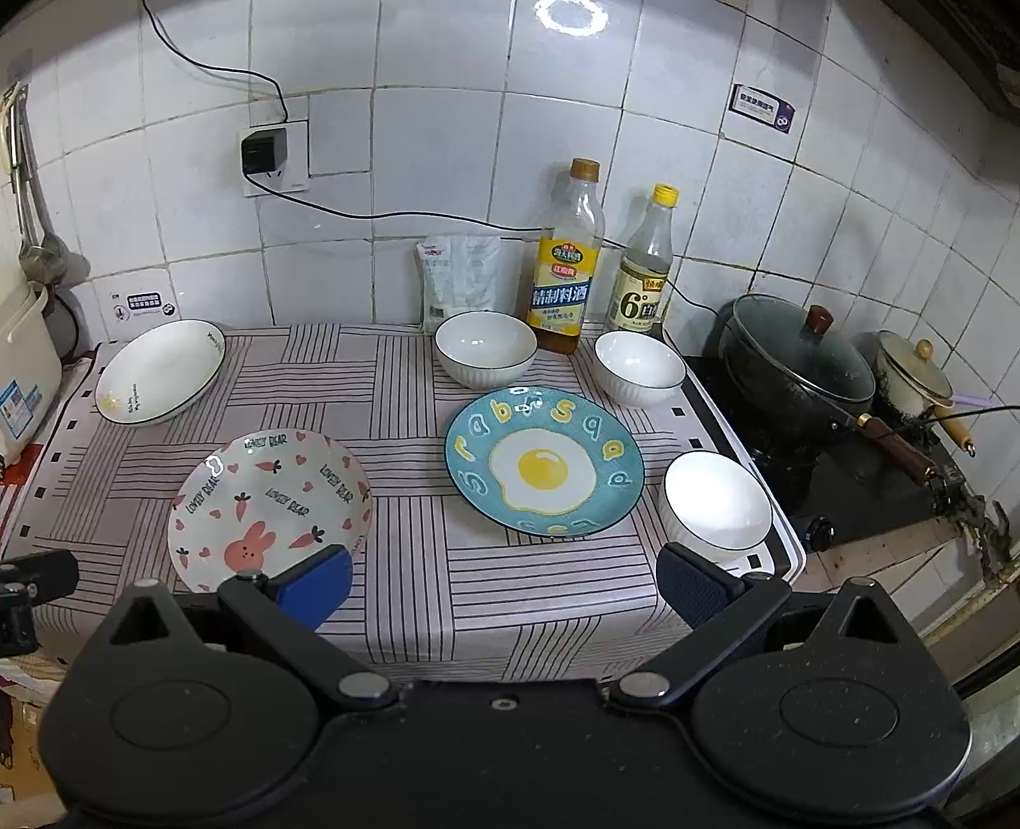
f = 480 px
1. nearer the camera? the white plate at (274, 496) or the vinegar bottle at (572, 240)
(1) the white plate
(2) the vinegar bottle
1
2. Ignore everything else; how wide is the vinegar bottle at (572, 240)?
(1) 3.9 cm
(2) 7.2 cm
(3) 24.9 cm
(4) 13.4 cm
2
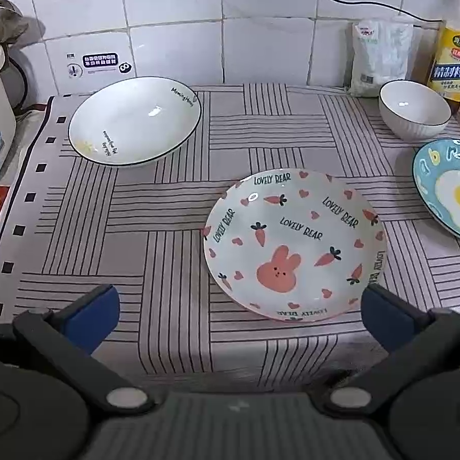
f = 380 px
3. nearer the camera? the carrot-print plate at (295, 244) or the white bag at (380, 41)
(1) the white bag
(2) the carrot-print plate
2
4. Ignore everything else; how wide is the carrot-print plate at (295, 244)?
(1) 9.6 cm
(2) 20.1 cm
2
